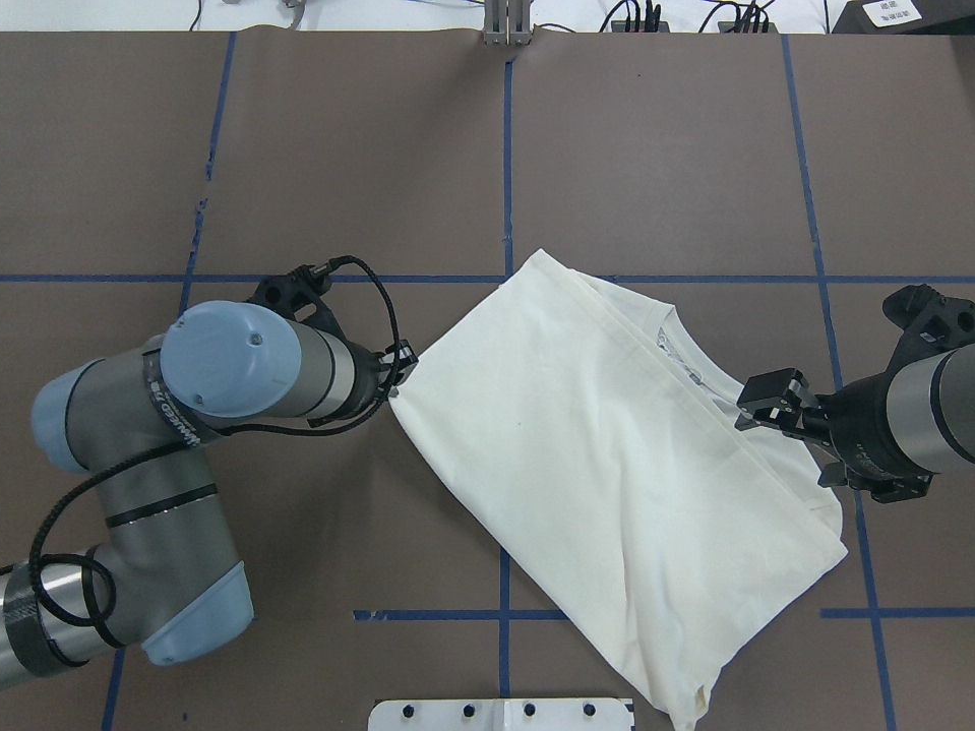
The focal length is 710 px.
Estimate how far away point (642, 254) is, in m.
0.915
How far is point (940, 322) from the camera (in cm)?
50.2
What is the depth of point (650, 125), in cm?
98.5
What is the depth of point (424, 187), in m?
0.942
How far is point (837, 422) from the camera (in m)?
0.509
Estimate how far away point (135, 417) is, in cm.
48.2
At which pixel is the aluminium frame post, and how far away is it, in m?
(505, 21), 0.995 m
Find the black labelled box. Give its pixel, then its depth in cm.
(863, 16), 111.8 cm
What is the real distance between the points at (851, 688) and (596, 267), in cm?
54.6
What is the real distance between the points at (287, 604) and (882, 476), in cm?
59.5
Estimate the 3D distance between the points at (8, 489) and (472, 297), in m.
0.567
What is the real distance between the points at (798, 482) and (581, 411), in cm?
25.6
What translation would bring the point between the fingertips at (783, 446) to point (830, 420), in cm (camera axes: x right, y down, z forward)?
-0.9, -3.3, -11.8
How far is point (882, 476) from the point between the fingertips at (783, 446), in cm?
13.9
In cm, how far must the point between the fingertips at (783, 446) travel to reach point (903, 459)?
16.2
